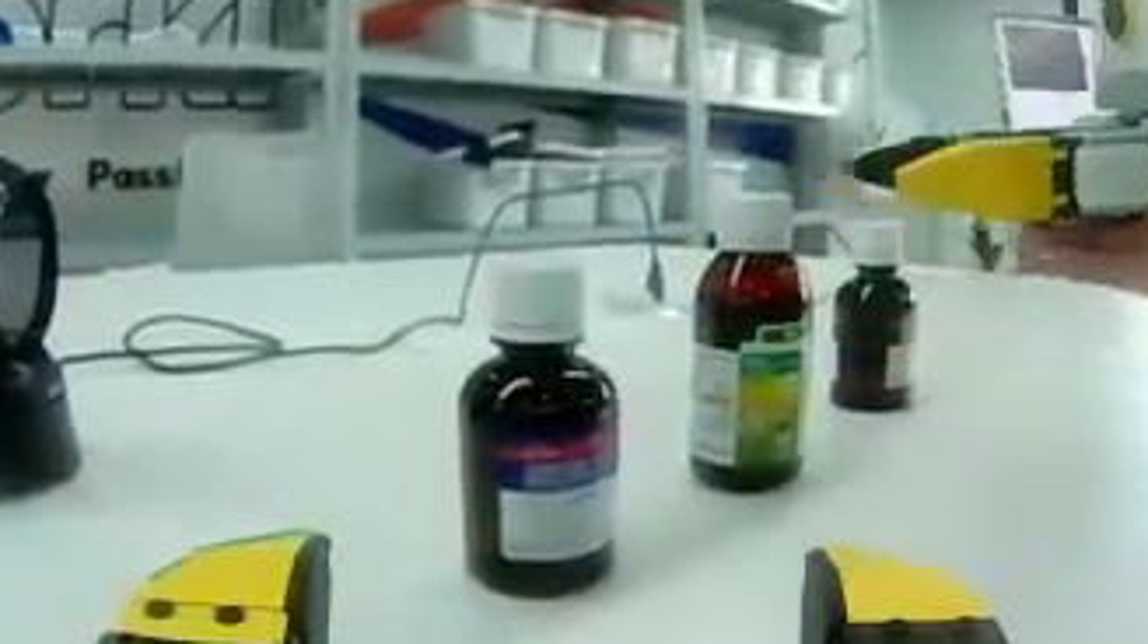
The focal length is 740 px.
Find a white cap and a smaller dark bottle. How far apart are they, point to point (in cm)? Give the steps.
White cap: pixel (537, 295), depth ≈ 22.6 cm
Smaller dark bottle: pixel (537, 414), depth ≈ 21.6 cm
Gap in the image plane ≈ 3.5 cm
Depth gap = 22.6 − 21.6 = 1.0 cm
Straight-line distance = √(gap in the image plane² + depth gap²) = √(3.5² + 1.0²) = 3.6 cm
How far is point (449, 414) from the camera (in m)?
0.411
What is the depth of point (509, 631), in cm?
20.1
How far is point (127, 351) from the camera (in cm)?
52.7
